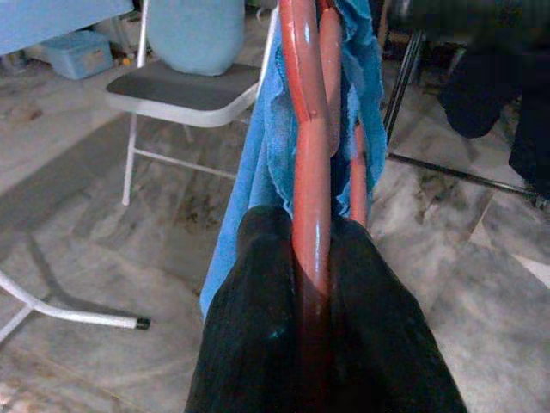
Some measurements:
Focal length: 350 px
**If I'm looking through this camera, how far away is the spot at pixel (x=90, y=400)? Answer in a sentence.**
In camera coordinates, the spot at pixel (x=90, y=400) has a depth of 28.1 inches.

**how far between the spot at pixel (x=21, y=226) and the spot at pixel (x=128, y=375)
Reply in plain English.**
Straight-line distance, the spot at pixel (x=21, y=226) to the spot at pixel (x=128, y=375): 24.0 inches.

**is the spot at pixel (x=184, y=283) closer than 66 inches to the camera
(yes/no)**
yes

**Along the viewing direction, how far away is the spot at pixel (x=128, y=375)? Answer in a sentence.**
The distance from the camera to the spot at pixel (x=128, y=375) comes out to 29.5 inches.

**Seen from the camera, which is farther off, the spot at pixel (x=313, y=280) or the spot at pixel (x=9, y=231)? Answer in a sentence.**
Checking the spot at pixel (x=313, y=280) against the spot at pixel (x=9, y=231), the farther from the camera turns out to be the spot at pixel (x=9, y=231).

